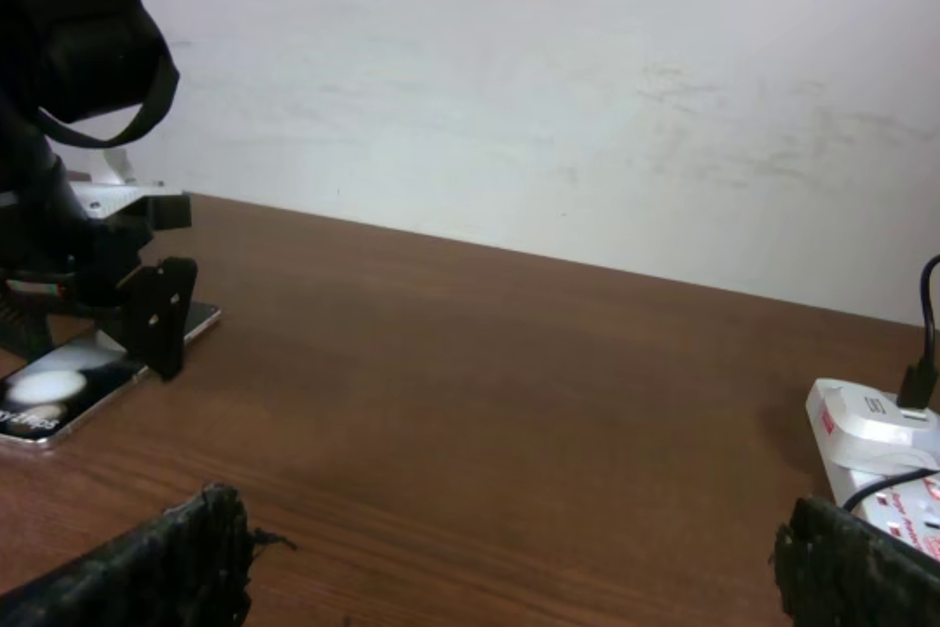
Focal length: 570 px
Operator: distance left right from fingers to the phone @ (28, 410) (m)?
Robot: 0.298 metres to the left
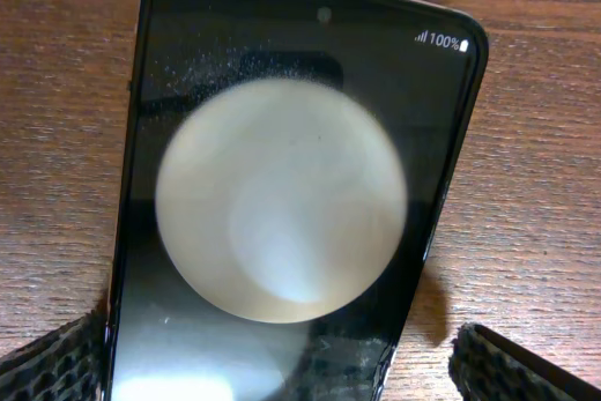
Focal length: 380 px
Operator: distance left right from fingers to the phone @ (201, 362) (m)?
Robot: 0.022 metres to the left
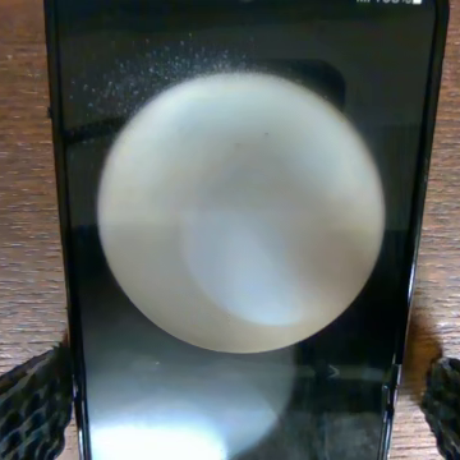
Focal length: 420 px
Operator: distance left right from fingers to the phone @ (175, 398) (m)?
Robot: 0.019 metres to the left
